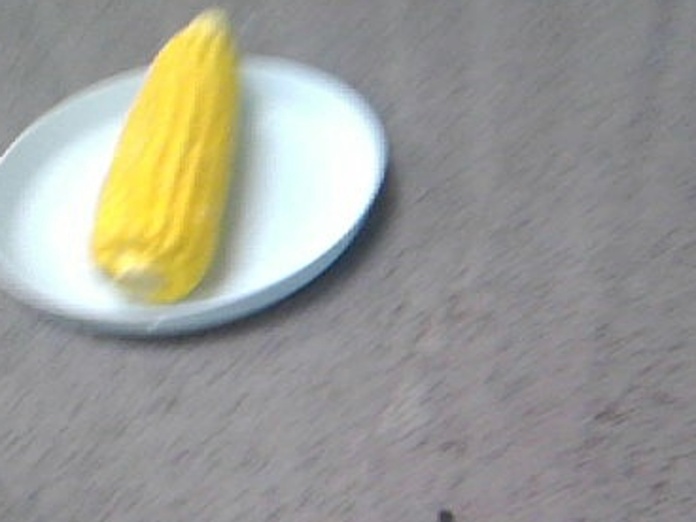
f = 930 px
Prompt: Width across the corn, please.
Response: About 4.9 cm

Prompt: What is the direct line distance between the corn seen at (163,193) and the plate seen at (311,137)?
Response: About 11.3 cm

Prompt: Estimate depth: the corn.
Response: About 38.4 cm

